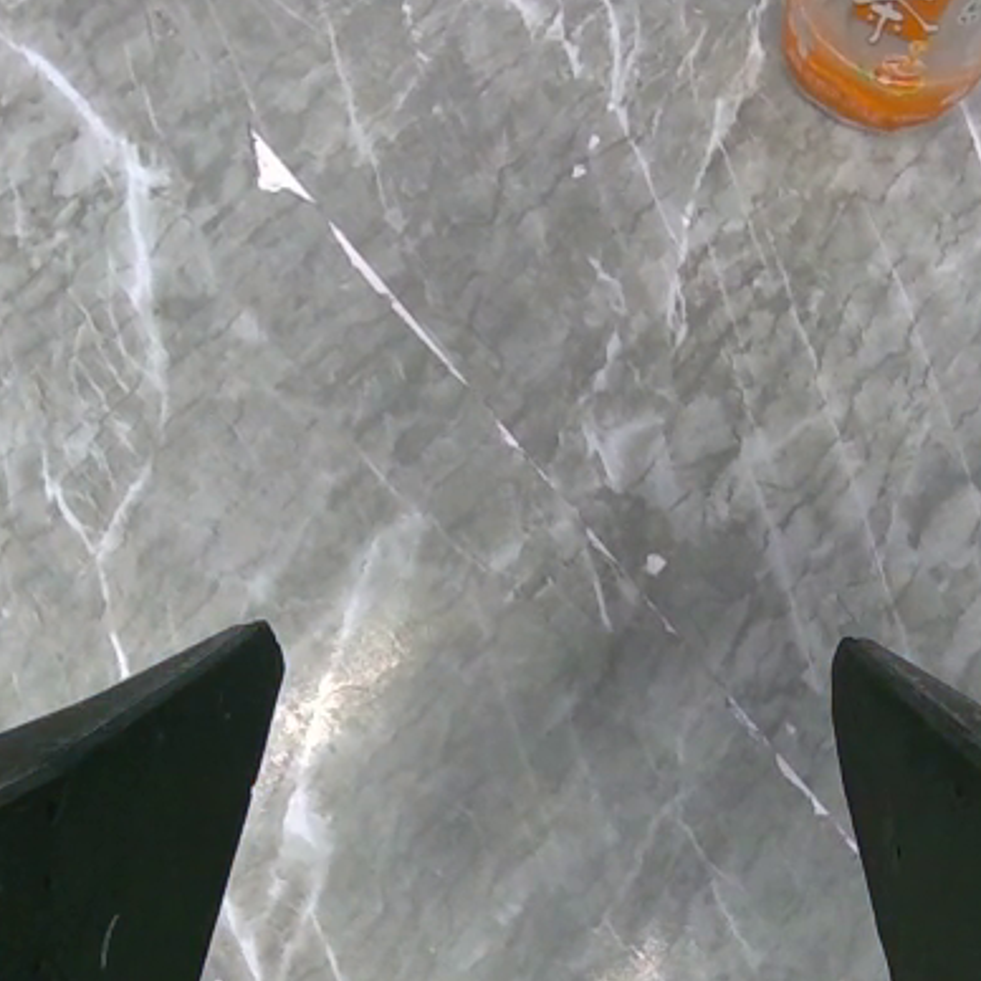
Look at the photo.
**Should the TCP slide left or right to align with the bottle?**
right

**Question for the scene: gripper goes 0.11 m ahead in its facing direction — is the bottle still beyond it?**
yes

